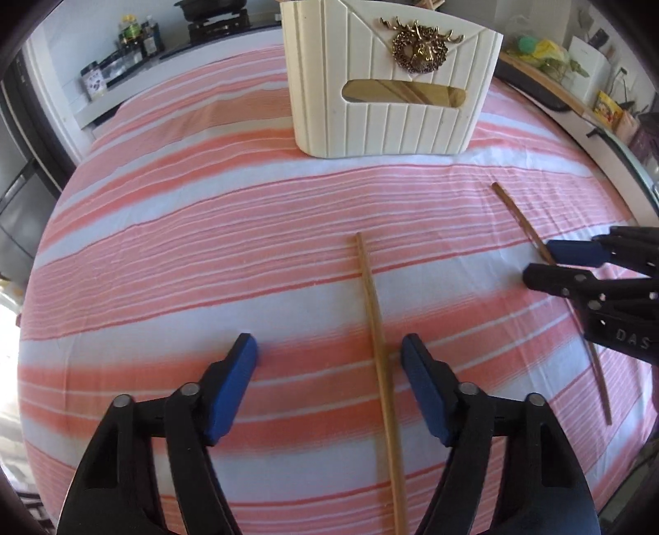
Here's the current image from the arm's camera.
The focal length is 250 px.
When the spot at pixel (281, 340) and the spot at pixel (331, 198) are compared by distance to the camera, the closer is the spot at pixel (281, 340).
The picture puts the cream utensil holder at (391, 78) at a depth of 12.6 centimeters.
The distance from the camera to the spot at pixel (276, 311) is 12.7 centimeters.
